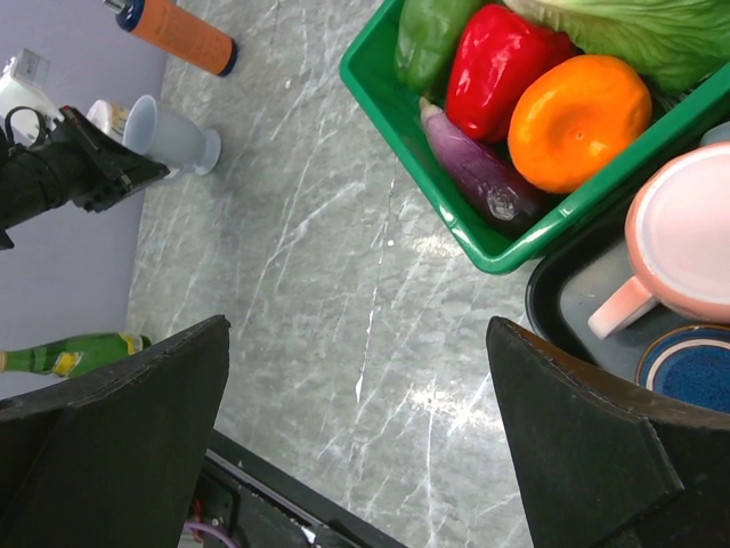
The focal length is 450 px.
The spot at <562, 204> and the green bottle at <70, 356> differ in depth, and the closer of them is the spot at <562, 204>.
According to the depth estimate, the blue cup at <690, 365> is 0.206 m from the camera.
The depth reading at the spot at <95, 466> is 0.078 m.
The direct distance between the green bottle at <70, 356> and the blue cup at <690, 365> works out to 0.672 m.
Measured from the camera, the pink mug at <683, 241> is 0.204 m away.
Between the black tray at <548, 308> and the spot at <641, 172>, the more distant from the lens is the black tray at <548, 308>.
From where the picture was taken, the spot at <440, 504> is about 0.362 m away.
